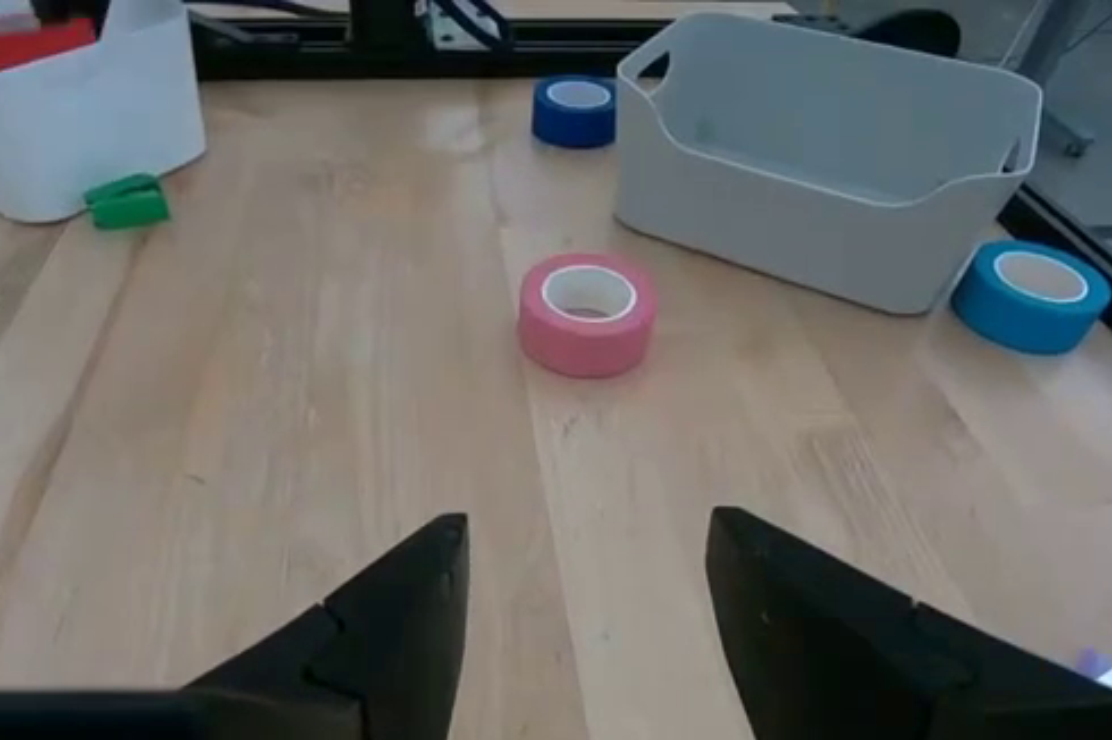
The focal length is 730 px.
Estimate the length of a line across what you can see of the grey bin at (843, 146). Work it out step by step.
True span ~ 18.4 cm
Edges: (615, 119), (1005, 203)
Span in the image = sqrt((1005 - 615)**2 + (203 - 119)**2) = 399 px
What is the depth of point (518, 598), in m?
0.25
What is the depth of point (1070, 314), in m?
0.34
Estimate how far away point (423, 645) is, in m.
0.08
